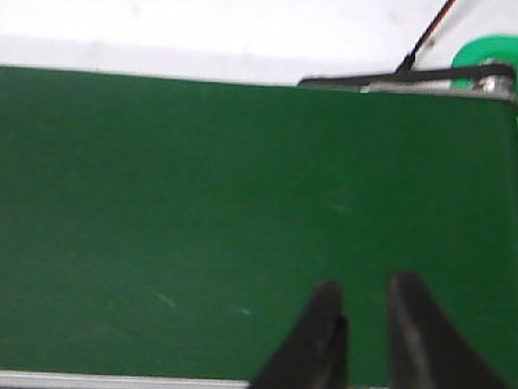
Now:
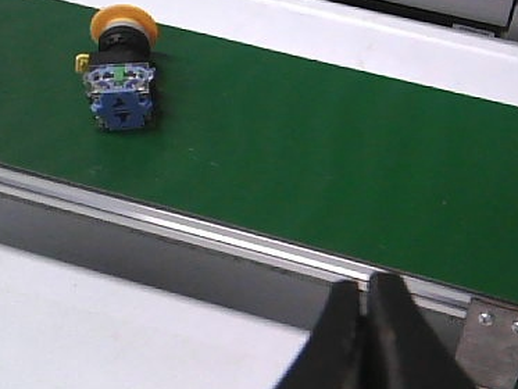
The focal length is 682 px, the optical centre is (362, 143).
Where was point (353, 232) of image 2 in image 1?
[124, 340]
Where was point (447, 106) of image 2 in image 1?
[232, 105]
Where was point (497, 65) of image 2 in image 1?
out of view
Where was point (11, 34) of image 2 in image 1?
out of view
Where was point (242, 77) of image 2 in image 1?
out of view
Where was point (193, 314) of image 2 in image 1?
out of view
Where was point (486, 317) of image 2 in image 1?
out of view
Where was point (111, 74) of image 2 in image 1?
out of view
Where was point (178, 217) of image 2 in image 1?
out of view
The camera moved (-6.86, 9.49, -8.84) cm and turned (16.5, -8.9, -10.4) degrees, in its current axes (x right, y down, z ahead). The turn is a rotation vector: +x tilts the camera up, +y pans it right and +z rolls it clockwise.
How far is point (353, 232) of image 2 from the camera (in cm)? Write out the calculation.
Match in image 1: (124, 340)
Lens distortion: small
Corrected for the turn = (124, 340) rotated by (-16.5, 8.9, 10.4) degrees = (164, 519)
Parallax in y = 519 - 232 = 287 px
Pixels from centre = 519 - 143 = 376 px
Depth = (focal length × move down - pixels from centre × move ahead) / parallax = (682 × 9.49 - 376 × (-8.84)) / 287 = (6472.18 - (-3323.84)) / 287 = 9796.02 / 287 = 34.1 cm
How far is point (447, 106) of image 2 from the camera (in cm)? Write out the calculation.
Match in image 1: (232, 105)
Lens distortion: small
Corrected for the turn = (232, 105) rotated by (-16.5, 8.9, 10.4) degrees = (329, 289)
Parallax in y = 289 - 106 = 183 px
Pixels from centre = 289 - 143 = 146 px
Depth = (focal length × move down - pixels from centre × move ahead) / parallax = (682 × 9.49 - 146 × (-8.84)) / 183 = (6472.18 - (-1290.64)) / 183 = 7762.82 / 183 = 42.4 cm
